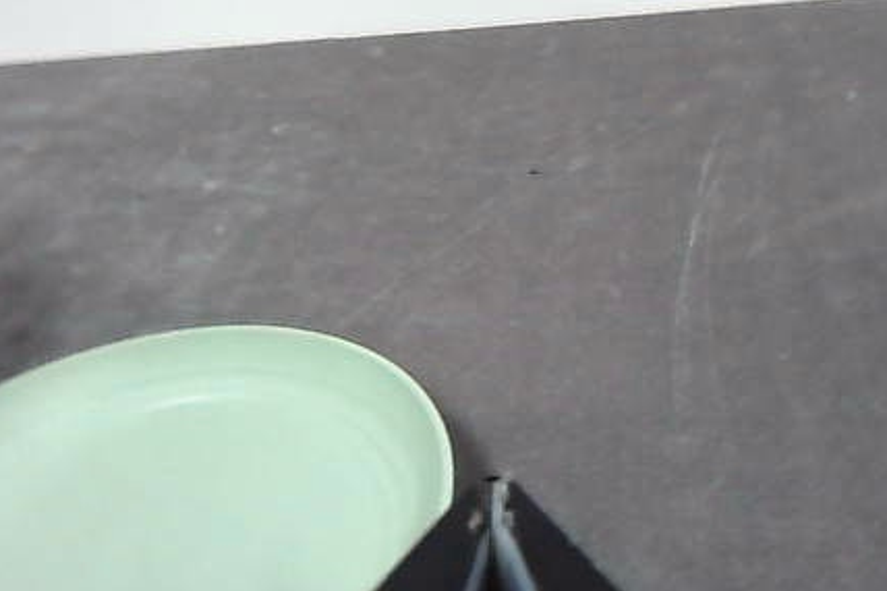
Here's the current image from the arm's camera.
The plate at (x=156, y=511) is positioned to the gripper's left.
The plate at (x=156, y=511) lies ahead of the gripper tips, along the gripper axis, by 15.2 cm.
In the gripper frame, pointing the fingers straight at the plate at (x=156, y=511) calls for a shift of 11.1 cm left and 9.7 cm down.
